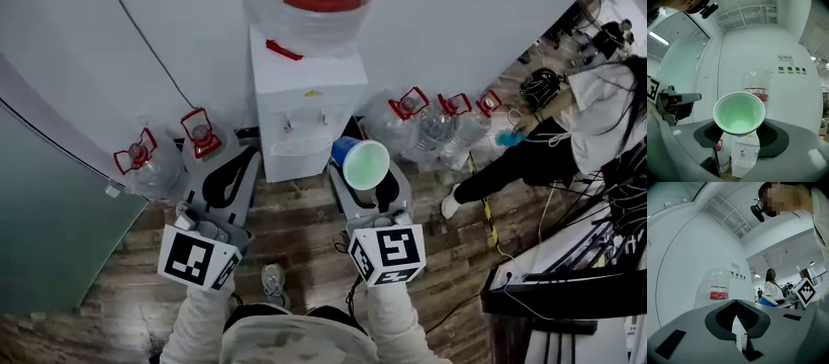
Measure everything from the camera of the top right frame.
How far is the cup near (739,113) from pixel (783,94)?
=> 0.697 m.
between pixel (767,74) and the cup near (739,113) which is further from camera
=> Pixel (767,74).
Judging by depth only, is pixel (750,84) nearer to the viewer than pixel (783,94)? Yes or no?
=> Yes.
